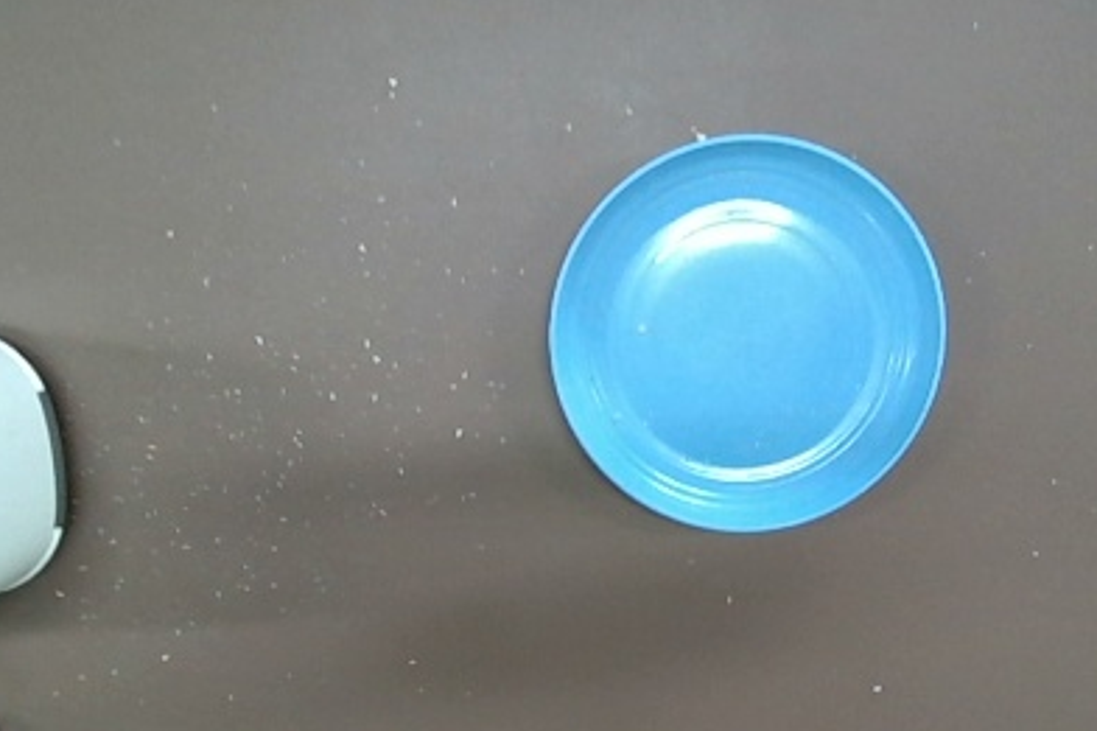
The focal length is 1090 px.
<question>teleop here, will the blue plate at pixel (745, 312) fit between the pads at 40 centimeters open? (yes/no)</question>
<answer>yes</answer>
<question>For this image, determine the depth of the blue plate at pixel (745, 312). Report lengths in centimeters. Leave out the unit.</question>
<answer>55.8</answer>
